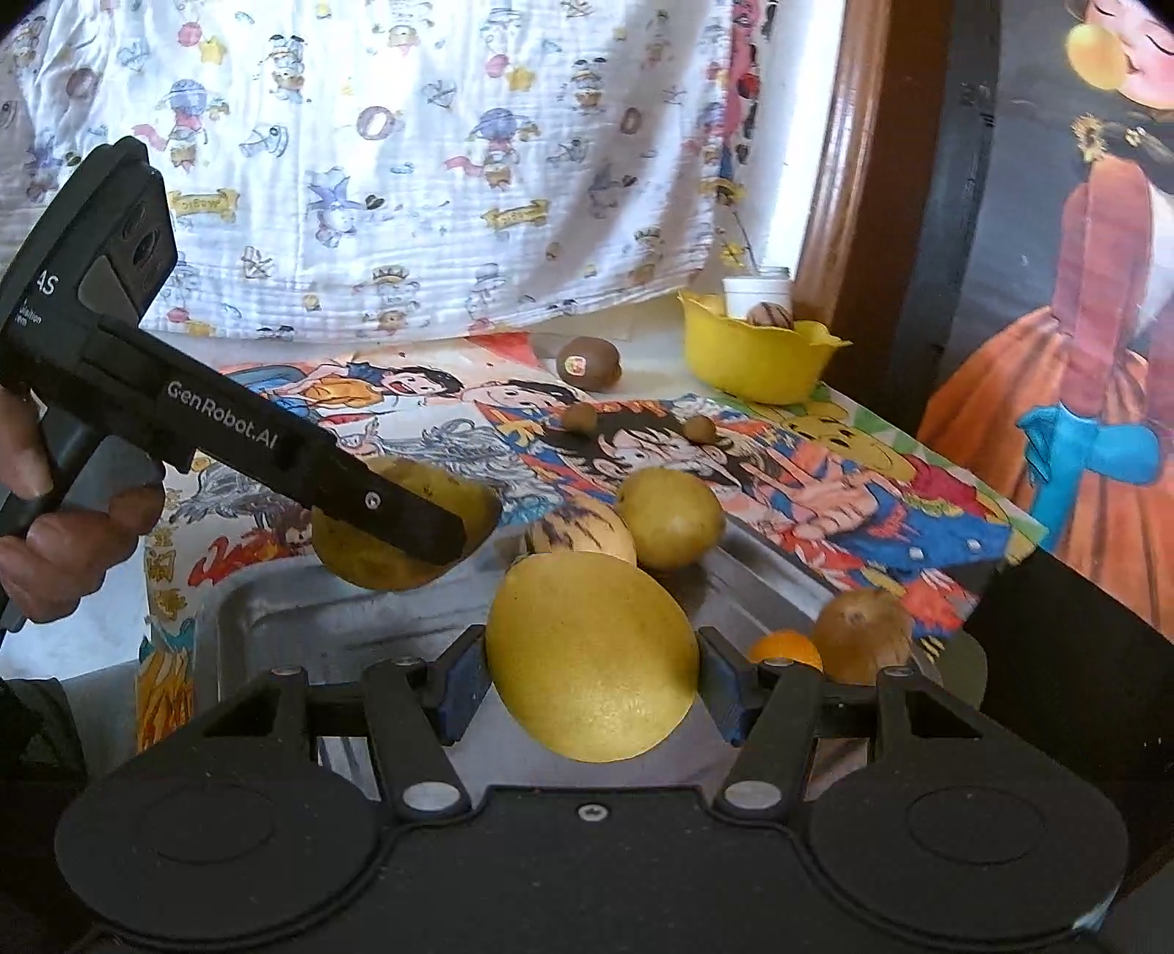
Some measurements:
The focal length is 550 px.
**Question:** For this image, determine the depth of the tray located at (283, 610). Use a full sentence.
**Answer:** Seen from the camera, the tray located at (283, 610) lies at a depth of 0.216 meters.

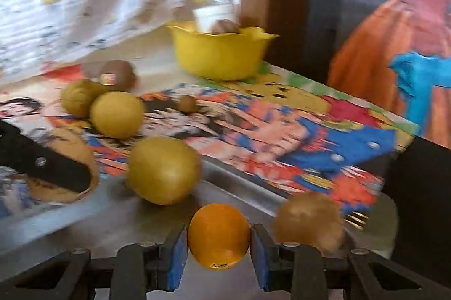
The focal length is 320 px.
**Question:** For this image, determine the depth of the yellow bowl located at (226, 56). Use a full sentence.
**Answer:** Seen from the camera, the yellow bowl located at (226, 56) lies at a depth of 0.540 meters.

